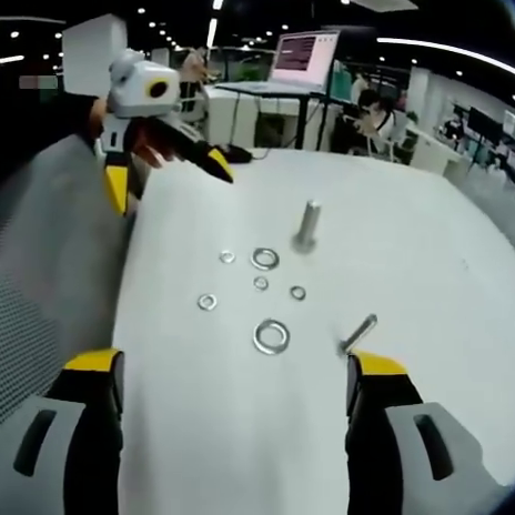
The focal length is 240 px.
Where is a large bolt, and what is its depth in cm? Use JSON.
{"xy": [306, 225], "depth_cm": 27.1}
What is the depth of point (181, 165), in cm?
49.0
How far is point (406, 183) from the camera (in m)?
0.521
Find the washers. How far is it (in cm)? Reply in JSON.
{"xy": [272, 335], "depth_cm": 21.0}
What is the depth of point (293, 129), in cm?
188.9
